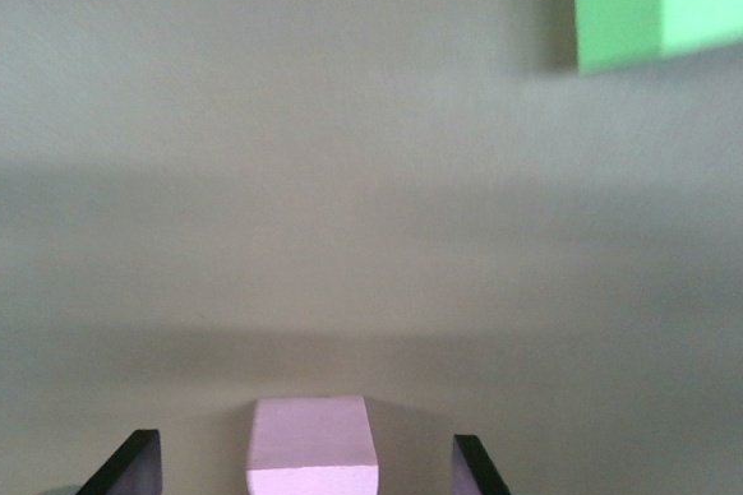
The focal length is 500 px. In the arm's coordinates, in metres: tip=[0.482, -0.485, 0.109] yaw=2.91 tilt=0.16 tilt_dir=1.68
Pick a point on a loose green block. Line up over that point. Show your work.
Loose green block: at (654, 12)
Spot straight below the gripper: (308, 337)
Offset right in the image: about 0.140 m
Offset up in the image: about 0.149 m
Image right, in the arm's axes = (cos(yaw), sin(yaw)) = (cos(2.91), sin(2.91)) = (-0.973, 0.230)
Image up, in the arm's axes = (-sin(yaw), cos(yaw)) = (-0.230, -0.973)
Move = offset right * image right + offset up * image up = 0.140 * (-0.973, 0.230) + 0.149 * (-0.230, -0.973) = (-0.170, -0.113) m
Goal = tip + move = (0.482, -0.485) + (-0.170, -0.113) = (0.312, -0.598) m
Length of the move = sqrt((-0.170)^2 + (-0.113)^2) = 0.204 m
Lined up to begin with (within 0.02 m)? 0.204 >= 0.02, so no
